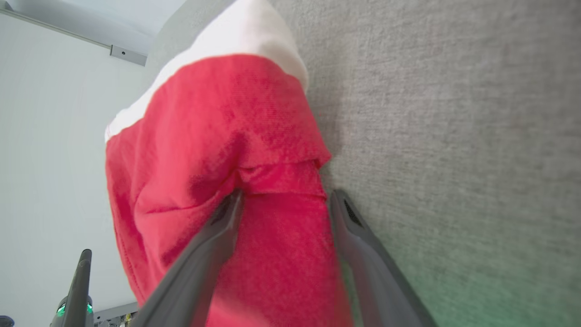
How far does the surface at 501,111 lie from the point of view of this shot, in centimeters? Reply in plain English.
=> The surface at 501,111 is at a depth of 6.8 centimeters.
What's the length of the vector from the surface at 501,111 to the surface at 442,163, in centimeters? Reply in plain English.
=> A straight line from the surface at 501,111 to the surface at 442,163 would be 2.3 centimeters long.
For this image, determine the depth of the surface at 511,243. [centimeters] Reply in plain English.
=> The distance between the lens and the surface at 511,243 is 6.3 centimeters.
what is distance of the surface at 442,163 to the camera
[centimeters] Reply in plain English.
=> In this image, the depth of the surface at 442,163 is roughly 7.7 centimeters.
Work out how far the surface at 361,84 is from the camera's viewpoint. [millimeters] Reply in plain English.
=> The camera sees the surface at 361,84 at a depth of 101 millimeters.
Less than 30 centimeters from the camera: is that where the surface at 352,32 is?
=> yes
